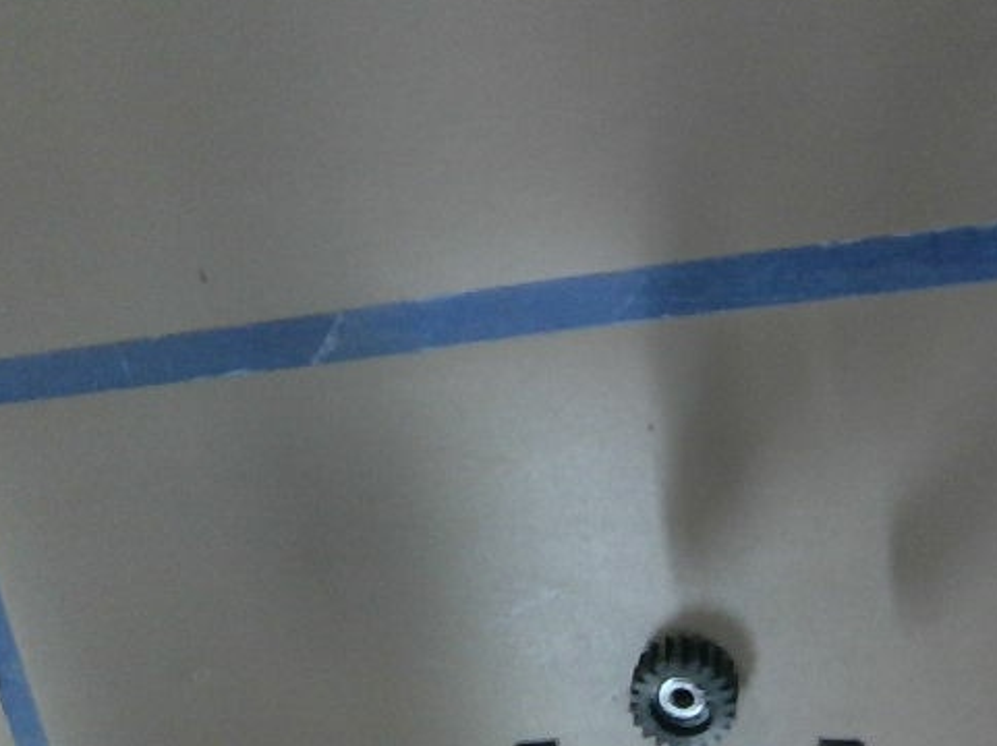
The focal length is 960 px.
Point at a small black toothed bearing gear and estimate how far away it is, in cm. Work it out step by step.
Location: (682, 686)
Edge pixels: (631, 693), (736, 693)
Apparent span = 736 - 631 = 105 px
Actual span ≈ 2.2 cm
Distance from the camera = focal length × actual span / apparent span = 960 × 2.2 / 105 = 20.1 cm
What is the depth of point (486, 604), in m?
0.205
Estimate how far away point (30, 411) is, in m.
0.212
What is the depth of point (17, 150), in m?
0.196
